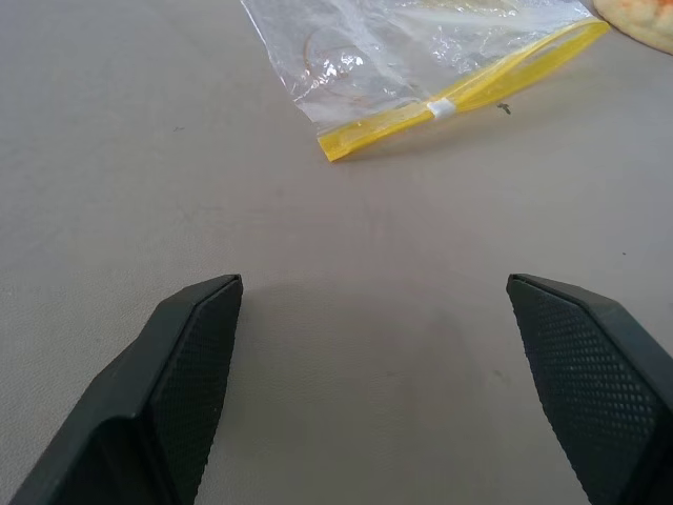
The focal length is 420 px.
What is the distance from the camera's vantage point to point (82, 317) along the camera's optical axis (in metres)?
0.095

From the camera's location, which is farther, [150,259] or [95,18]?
[95,18]

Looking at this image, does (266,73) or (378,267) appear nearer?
(378,267)

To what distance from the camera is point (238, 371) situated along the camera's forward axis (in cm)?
9.7

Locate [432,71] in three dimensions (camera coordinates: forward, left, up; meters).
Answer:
(0.175, -0.040, 0.078)

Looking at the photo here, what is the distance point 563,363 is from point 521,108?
0.134m

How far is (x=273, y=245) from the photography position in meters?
0.117

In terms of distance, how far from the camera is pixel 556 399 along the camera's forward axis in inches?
3.17

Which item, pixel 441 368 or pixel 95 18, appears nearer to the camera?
pixel 441 368

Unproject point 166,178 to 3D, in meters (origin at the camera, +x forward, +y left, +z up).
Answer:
(0.121, 0.050, 0.022)

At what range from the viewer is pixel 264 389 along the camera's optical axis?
9.6 centimetres

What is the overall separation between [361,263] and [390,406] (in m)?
0.040

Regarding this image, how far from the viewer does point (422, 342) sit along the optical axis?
0.109 m

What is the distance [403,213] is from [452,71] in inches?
3.36

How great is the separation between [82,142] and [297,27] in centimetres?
9.4

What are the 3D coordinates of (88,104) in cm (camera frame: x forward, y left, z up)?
(12.8, 7.7, 4.7)

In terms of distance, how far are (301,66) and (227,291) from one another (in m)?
0.106

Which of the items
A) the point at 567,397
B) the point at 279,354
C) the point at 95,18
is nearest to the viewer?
the point at 567,397

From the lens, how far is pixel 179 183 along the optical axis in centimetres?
12.1

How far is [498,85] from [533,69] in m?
0.027

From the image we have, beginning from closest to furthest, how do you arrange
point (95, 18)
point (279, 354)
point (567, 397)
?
point (567, 397), point (279, 354), point (95, 18)

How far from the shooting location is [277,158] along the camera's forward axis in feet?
0.438

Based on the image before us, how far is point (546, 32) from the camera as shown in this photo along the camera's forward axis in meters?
0.205
